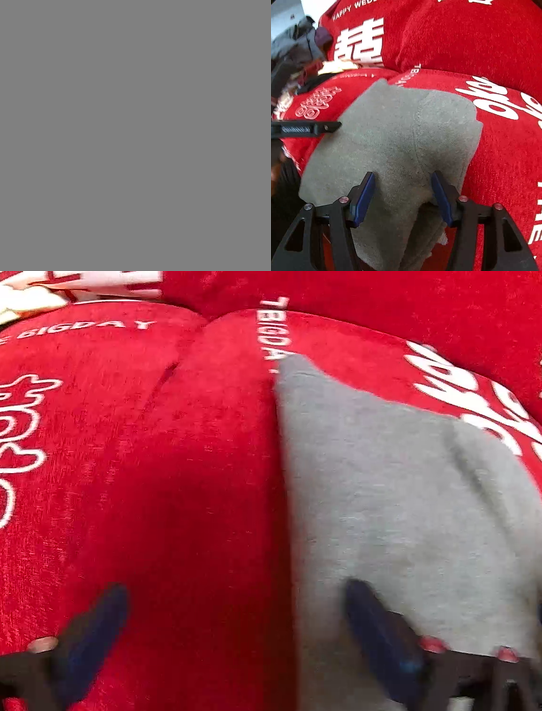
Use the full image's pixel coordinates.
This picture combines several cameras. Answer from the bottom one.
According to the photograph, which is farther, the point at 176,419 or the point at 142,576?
the point at 176,419

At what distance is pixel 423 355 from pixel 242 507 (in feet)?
1.30

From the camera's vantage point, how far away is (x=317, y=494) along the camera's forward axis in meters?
0.14

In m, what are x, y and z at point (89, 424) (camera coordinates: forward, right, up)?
(0.198, -0.144, 0.056)

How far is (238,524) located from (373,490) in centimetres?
7.7

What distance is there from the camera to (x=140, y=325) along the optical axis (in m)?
0.30

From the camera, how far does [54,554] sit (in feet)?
0.48

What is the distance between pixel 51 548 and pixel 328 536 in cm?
16.7

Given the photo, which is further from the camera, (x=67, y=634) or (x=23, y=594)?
(x=23, y=594)

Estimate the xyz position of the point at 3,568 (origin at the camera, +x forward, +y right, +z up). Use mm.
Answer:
(124, -171, -49)

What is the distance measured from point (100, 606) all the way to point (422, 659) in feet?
0.34

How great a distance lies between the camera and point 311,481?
0.14 meters

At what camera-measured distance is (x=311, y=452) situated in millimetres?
147

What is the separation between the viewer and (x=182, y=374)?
262mm

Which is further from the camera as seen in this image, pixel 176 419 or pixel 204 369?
pixel 204 369

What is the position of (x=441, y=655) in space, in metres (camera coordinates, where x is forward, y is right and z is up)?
(0.067, 0.053, -0.048)

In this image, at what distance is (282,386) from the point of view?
175 mm

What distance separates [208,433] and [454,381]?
1.201 feet

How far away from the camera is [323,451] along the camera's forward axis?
146 millimetres

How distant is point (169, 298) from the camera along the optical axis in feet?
1.16

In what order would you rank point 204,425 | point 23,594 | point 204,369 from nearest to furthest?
1. point 23,594
2. point 204,425
3. point 204,369

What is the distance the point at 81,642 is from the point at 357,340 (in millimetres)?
412

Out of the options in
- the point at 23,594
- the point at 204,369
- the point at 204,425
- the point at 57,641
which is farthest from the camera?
the point at 204,369
